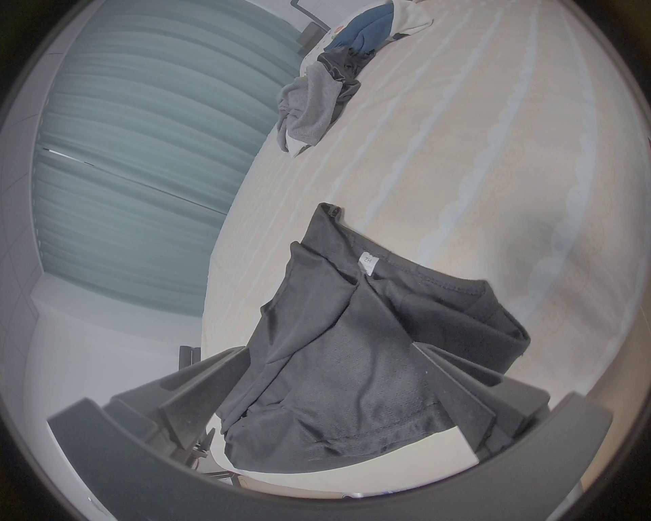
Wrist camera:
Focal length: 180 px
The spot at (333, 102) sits 26cm from the camera.
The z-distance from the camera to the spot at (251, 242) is 44cm.
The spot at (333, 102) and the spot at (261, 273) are 36cm apart.
